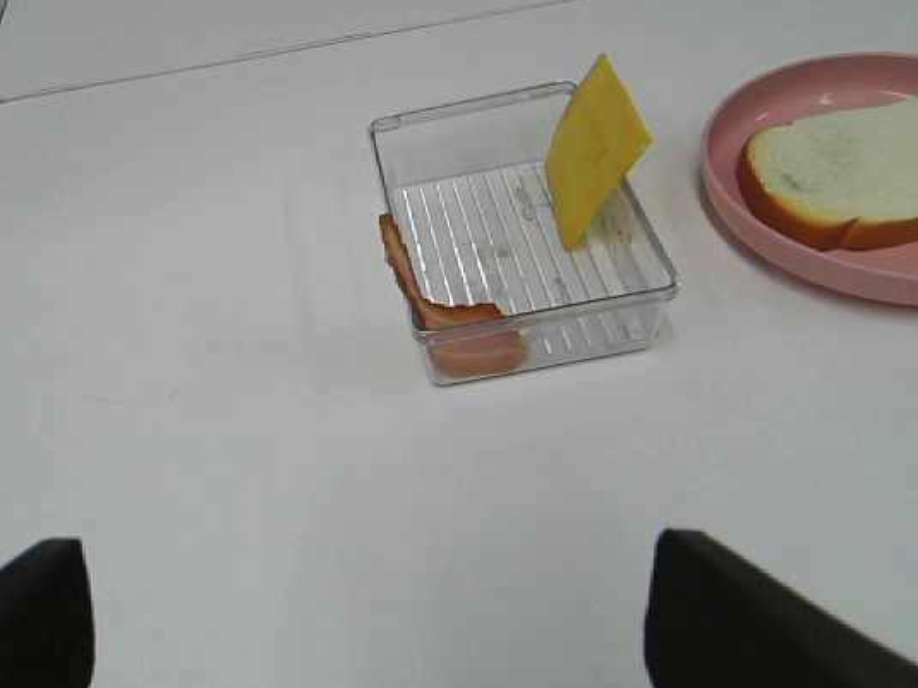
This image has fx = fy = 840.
in my own camera frame should I move up or down so I'm pointing straight at the cheese seen at [597, 150] -> Nudge it up.
How far does the TCP still need to travel forward to reach the level of the cheese seen at [597, 150], in metres? -> 0.394 m from the fingertips.
How far should I advance the hand so its fingertips are level with the bacon seen at [417, 301], in metres? -> Approximately 0.313 m.
Would a move to the left bring the gripper in line with the plate seen at [886, 270]? -> No.
Report the distance the plate seen at [886, 270] lies ahead of the fingertips along the gripper's heading. I need it in metres. -> Roughly 0.310 m ahead of the tips.
On which side, left or right, of the fingers is the cheese seen at [597, 150]? -> For the cheese seen at [597, 150], it's right.
Is the bacon seen at [417, 301] on the gripper's right or left side? -> I'm going with right.
